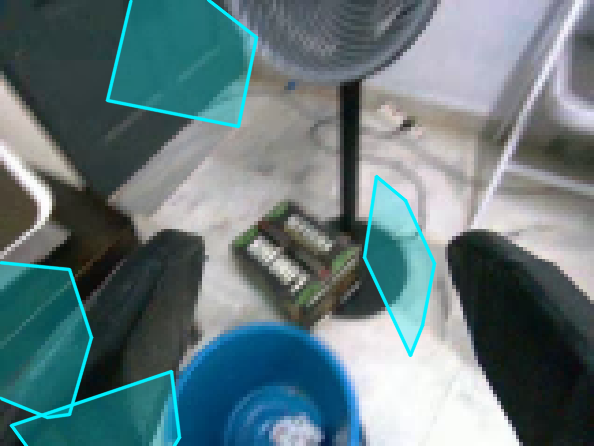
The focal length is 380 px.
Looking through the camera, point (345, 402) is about 21 in away.
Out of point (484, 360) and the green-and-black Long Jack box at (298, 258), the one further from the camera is the green-and-black Long Jack box at (298, 258).
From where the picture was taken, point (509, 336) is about 3 in away.
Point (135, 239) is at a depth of 21 in.
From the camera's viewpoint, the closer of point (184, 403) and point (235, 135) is point (184, 403).
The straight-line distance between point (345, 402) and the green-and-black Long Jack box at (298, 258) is 12 in.
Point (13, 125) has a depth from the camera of 30 in.
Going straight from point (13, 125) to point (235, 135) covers 23 in.
